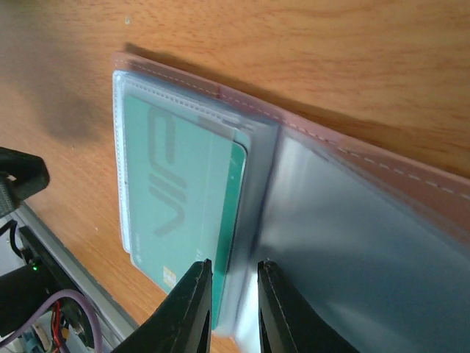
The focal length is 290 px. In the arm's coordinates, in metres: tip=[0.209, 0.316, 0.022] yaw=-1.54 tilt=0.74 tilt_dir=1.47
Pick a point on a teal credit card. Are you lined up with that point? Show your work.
Teal credit card: at (184, 184)
Where the gripper would land if it went straight down: (240, 272)
Gap right in the image ≈ -0.021 m
Gap up in the image ≈ 0.028 m
Image right, in the arm's axes = (cos(yaw), sin(yaw)) = (cos(-1.54), sin(-1.54)) = (0.031, -1.000)
Image up, in the arm's axes = (-sin(yaw), cos(yaw)) = (1.000, 0.031)
Move = gap right · image right + gap up · image up = -0.021 · (0.031, -1.000) + 0.028 · (1.000, 0.031) = (0.027, 0.022) m
Target = tip + move = (0.209, 0.316) + (0.027, 0.022) = (0.236, 0.338) m
Distance to move = √(0.027² + 0.022²) = 0.035 m
Lined up (within 0.02 m)? 0.035 ≥ 0.02, so no
